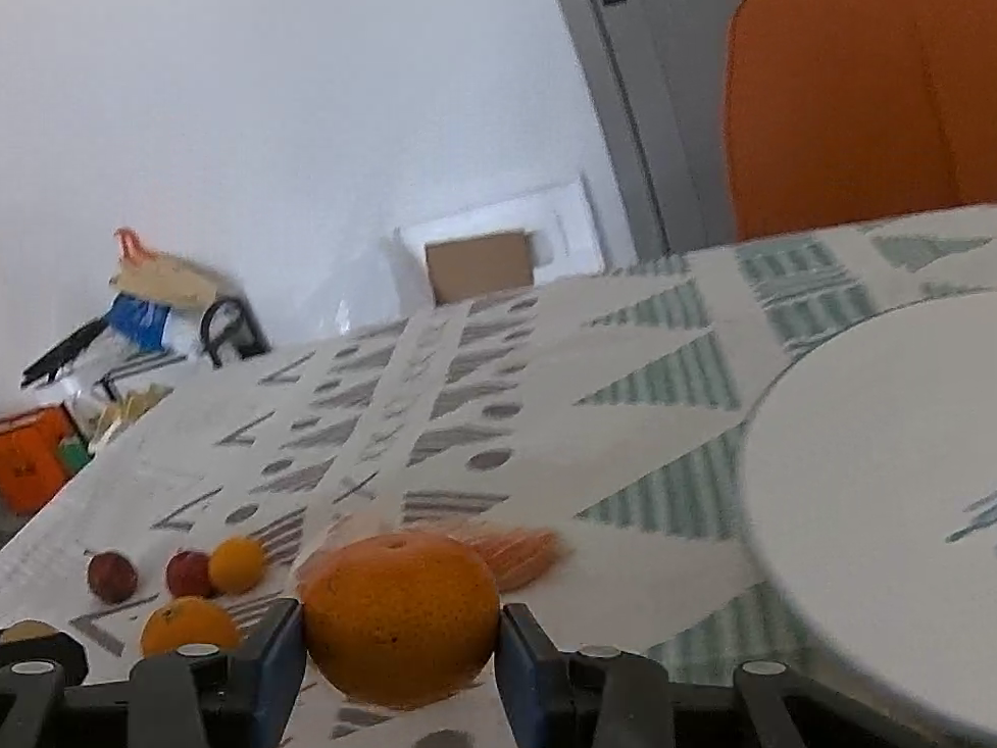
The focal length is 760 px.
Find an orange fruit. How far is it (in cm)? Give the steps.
Location: (402, 610)
Endpoints: (377, 536), (427, 702)
Apparent span = sqrt((427 - 377)^2 + (702 - 536)^2) = 173 px
True span: about 3.0 cm
Distance from the camera = focal length * true span / apparent span = 760 * 3.0 / 173 = 13.2 cm
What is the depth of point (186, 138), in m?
1.759
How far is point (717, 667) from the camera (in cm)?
19.2
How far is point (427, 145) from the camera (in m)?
1.625
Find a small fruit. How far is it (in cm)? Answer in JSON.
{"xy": [238, 564], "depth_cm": 31.2}
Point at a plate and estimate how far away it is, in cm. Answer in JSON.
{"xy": [969, 486], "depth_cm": 19.7}
